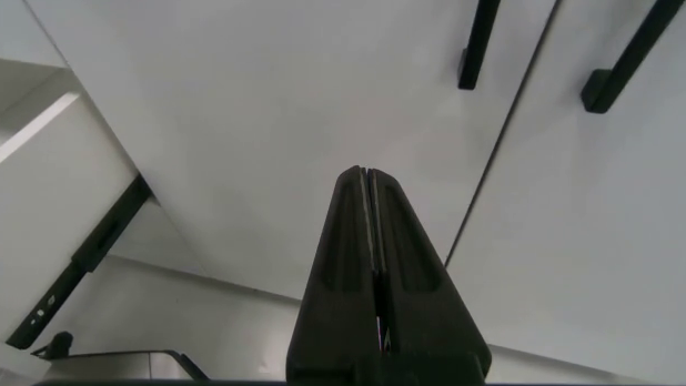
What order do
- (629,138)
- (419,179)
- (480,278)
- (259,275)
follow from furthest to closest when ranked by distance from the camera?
(259,275) → (480,278) → (419,179) → (629,138)

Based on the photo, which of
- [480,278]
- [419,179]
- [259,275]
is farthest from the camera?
[259,275]

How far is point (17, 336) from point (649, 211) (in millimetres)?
603

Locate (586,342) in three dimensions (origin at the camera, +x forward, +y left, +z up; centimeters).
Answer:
(50.8, -34.0, -20.9)

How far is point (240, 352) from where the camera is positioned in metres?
0.683

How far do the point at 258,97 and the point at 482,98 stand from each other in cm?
18.3

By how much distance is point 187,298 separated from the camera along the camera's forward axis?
0.742 metres

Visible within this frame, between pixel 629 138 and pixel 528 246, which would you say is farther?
pixel 528 246

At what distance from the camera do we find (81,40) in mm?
309

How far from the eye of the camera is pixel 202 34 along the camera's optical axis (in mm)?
278

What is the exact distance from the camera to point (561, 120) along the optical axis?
0.262 m

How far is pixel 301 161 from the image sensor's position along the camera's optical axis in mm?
367

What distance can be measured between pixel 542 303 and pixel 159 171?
50.7cm

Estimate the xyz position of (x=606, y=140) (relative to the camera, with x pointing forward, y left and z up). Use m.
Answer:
(0.264, -0.192, 0.038)

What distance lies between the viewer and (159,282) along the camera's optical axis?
2.511 feet

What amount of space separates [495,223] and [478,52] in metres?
0.202

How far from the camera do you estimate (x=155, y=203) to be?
1.712 feet

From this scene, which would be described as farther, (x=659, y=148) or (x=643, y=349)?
(x=643, y=349)

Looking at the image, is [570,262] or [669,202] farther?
[570,262]

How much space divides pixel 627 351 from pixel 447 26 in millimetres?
528

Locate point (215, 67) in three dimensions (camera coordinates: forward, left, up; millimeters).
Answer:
(300, 106, 105)

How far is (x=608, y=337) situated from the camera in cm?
48.3

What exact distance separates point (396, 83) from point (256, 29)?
0.364 ft
